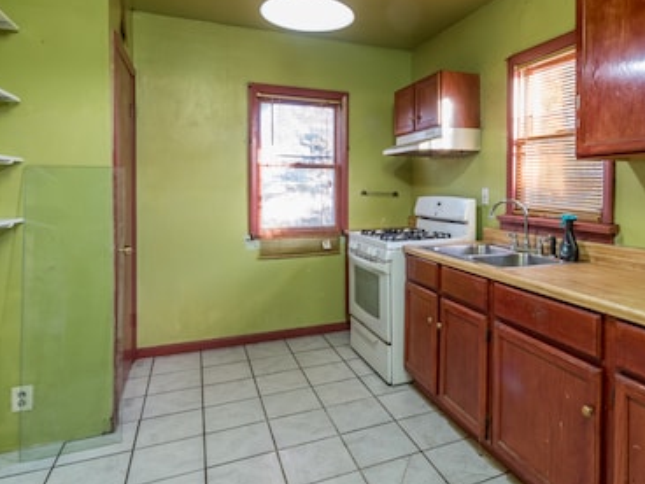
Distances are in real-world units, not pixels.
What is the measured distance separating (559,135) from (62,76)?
8.65 ft

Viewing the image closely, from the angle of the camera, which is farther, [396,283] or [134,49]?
[134,49]

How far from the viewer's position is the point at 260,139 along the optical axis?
3.86 metres

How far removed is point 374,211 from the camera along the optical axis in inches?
163

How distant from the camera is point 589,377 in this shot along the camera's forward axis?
1.47 metres

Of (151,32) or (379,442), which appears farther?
(151,32)

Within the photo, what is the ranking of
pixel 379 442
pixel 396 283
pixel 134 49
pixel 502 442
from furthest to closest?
pixel 134 49 → pixel 396 283 → pixel 379 442 → pixel 502 442

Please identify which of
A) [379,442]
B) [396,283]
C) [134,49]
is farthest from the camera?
[134,49]

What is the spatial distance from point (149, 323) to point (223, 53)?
2.15m

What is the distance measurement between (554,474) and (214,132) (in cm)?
321

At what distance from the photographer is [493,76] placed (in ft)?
9.46

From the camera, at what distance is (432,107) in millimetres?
3116

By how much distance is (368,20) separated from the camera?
334 centimetres

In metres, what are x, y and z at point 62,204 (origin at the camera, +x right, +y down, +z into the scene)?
(-1.28, -0.21, 2.60)

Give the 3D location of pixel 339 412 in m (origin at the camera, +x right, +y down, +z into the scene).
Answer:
(0.13, 0.97, 2.76)

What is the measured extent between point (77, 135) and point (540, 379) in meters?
2.50

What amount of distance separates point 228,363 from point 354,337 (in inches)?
36.5

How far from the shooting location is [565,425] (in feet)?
5.27

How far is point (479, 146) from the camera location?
308cm

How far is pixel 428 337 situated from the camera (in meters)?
2.63

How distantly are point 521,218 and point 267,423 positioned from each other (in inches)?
74.6

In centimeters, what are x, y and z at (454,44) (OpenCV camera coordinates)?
(104, -156, 332)

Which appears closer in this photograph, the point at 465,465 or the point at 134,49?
the point at 465,465
